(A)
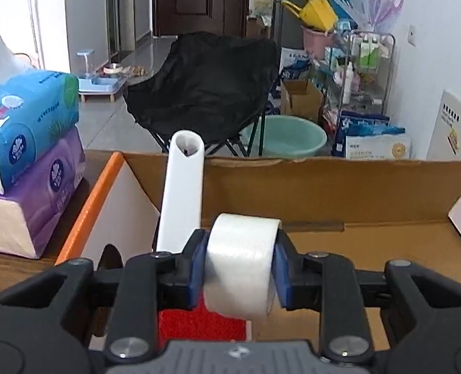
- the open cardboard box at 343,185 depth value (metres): 0.30
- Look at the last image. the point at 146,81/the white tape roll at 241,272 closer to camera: white tape roll at 241,272
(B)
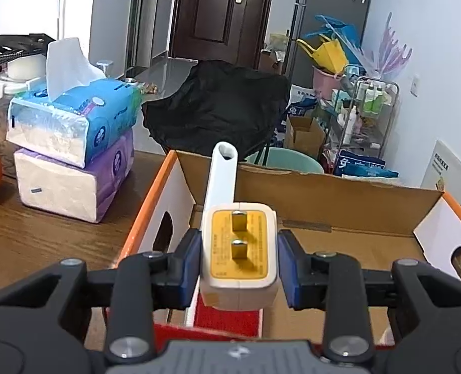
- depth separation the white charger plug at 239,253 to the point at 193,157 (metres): 0.26
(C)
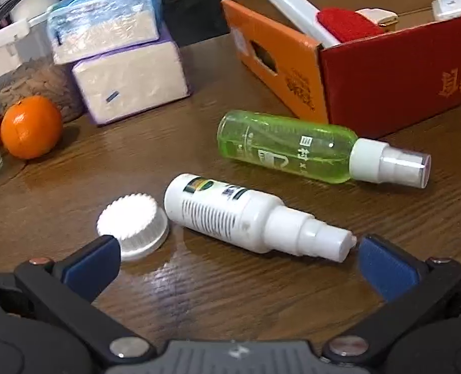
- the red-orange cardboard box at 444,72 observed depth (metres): 0.21
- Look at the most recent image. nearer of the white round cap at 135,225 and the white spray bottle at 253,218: white spray bottle
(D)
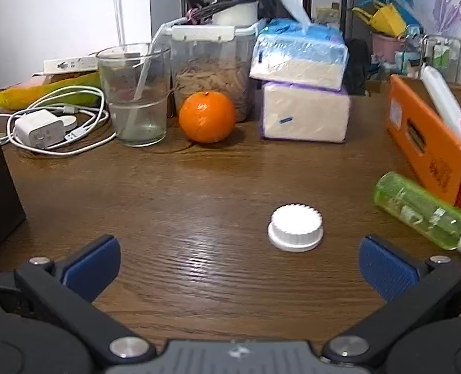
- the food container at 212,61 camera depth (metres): 0.44
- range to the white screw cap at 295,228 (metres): 0.27
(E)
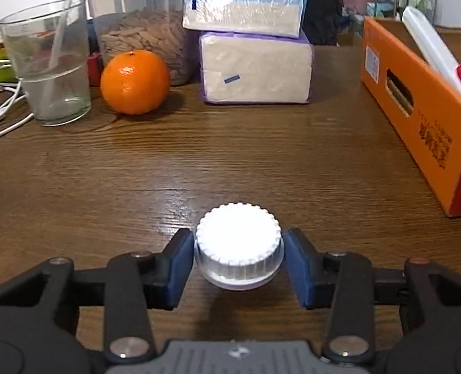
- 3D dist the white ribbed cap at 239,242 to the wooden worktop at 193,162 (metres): 0.14
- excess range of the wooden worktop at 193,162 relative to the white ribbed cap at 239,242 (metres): 0.13
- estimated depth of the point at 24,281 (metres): 0.08
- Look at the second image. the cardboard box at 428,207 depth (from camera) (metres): 0.42
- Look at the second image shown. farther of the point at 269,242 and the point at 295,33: point at 295,33
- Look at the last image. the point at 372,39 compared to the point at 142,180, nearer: point at 142,180
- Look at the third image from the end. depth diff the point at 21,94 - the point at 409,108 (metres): 0.13
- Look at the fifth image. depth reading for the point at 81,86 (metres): 0.33
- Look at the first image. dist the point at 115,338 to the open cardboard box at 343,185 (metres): 0.27
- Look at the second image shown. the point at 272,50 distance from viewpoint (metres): 4.14
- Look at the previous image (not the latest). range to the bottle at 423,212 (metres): 0.27
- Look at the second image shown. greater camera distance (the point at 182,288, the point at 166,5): point at 166,5
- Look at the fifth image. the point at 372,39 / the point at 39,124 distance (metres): 0.34
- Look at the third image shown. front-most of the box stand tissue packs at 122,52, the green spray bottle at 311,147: green spray bottle
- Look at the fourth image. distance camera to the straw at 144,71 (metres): 0.38
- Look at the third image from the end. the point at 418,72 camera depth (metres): 0.21
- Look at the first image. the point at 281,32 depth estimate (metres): 2.67
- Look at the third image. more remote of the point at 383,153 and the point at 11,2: point at 11,2
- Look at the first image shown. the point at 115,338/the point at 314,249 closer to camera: point at 115,338
